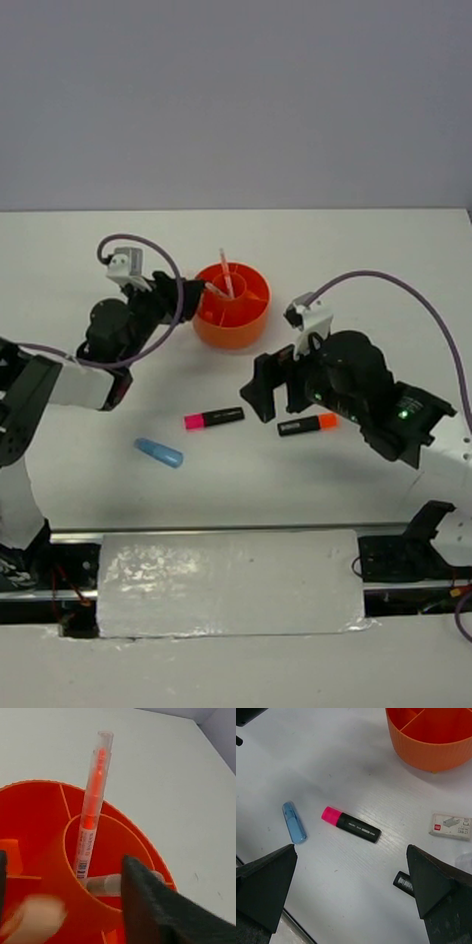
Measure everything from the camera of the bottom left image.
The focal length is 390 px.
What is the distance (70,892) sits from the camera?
18.9cm

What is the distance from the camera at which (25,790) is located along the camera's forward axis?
0.807ft

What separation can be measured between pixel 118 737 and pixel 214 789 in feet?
0.622

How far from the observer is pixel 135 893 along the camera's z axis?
117mm

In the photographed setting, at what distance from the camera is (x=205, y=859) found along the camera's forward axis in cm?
50.4

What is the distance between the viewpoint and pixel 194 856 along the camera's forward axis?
0.491 m

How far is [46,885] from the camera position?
19.7 centimetres

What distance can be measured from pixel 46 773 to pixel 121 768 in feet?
0.424

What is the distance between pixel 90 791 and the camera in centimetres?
20.2

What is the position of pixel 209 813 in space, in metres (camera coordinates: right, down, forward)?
(0.131, -0.018, 0.585)

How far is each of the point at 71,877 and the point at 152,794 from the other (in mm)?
346

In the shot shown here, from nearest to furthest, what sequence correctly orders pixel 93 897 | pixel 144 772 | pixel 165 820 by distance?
pixel 93 897, pixel 165 820, pixel 144 772

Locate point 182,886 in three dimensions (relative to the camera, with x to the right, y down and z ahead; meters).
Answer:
(0.070, 0.066, 0.441)

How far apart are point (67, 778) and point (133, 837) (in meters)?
0.214

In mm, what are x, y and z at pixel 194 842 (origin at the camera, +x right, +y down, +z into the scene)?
(96, 21, 512)

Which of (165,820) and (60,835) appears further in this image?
(165,820)

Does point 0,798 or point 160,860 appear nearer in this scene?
point 0,798

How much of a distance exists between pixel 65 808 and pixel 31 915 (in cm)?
8.8

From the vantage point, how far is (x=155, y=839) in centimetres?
46.2

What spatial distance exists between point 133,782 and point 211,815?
144 mm

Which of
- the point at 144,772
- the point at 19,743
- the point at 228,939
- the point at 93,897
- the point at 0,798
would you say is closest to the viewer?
the point at 228,939

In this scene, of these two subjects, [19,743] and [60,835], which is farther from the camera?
[19,743]

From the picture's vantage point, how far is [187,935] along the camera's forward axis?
0.251ft
